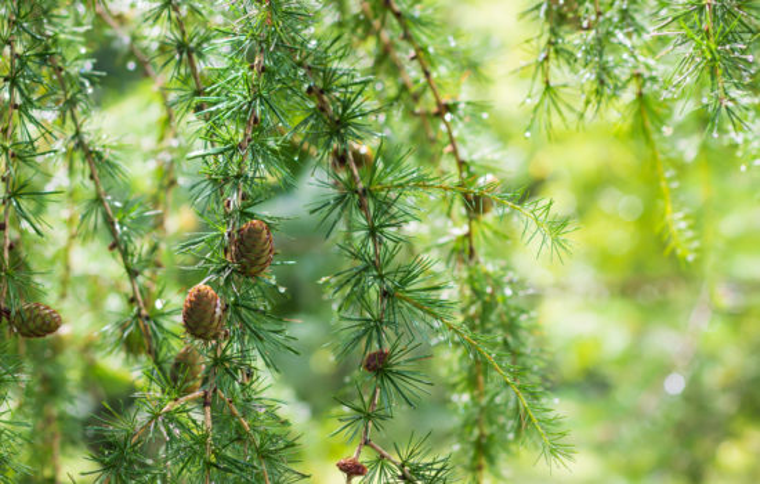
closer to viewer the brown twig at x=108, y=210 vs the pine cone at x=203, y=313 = the pine cone
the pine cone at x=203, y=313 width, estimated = 0.7 in
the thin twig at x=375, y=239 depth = 15.0 in
